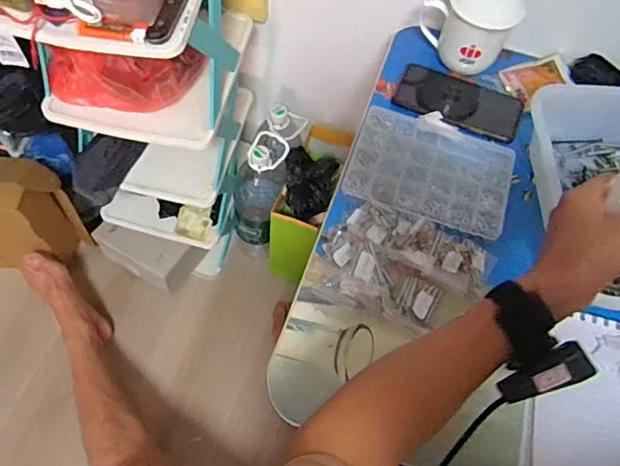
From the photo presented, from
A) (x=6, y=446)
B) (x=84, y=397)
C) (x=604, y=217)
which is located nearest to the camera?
(x=604, y=217)

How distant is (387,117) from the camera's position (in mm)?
645

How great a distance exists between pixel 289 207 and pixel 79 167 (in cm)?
36.4

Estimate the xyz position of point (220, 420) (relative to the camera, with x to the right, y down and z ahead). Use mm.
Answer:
(-172, 361, 927)

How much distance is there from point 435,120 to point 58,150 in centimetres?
70.1

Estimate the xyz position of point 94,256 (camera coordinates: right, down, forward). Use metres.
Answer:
(-0.475, 0.052, 1.077)

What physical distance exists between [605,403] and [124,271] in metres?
0.902

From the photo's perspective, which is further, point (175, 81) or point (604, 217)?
point (175, 81)

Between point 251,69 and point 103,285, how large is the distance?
0.545 metres

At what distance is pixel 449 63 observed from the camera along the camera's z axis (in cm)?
70.3

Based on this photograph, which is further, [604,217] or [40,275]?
[40,275]

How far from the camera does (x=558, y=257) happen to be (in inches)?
14.74

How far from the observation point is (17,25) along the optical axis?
21.24 inches

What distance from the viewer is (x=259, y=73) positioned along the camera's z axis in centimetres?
96.6

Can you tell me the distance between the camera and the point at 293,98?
98.9cm

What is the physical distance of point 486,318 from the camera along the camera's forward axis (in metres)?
0.369

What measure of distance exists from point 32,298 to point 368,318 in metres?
0.785

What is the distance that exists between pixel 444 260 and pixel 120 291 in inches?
29.45

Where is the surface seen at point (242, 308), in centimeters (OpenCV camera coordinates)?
(-15.0, 16.7, 107.6)

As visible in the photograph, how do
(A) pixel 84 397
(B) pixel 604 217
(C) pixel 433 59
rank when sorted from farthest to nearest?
1. (A) pixel 84 397
2. (C) pixel 433 59
3. (B) pixel 604 217

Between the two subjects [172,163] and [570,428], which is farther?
[172,163]

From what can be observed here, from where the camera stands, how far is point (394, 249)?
548mm

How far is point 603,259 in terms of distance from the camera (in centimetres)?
37.1
